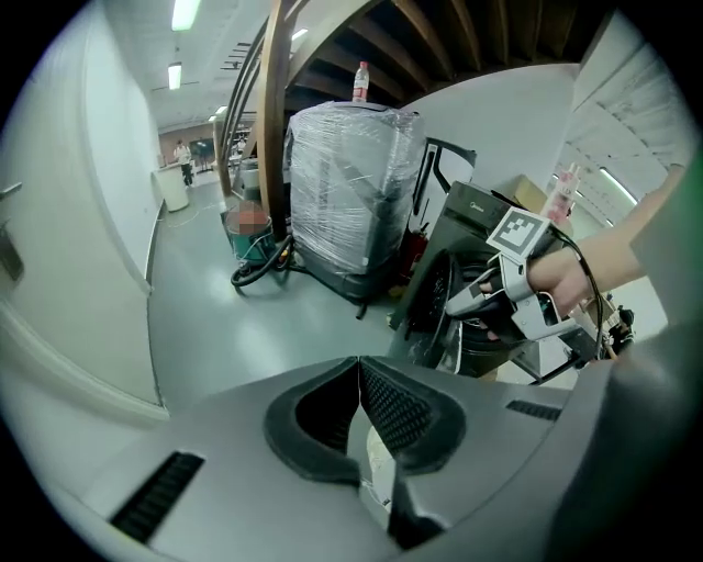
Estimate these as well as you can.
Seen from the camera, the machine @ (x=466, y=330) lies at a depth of 0.633 m.
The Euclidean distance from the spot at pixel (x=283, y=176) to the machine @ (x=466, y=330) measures 1.541 m.
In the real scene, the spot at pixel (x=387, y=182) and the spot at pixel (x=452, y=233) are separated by 0.370 m, point to point.
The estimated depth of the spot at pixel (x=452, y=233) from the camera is 0.518 m.
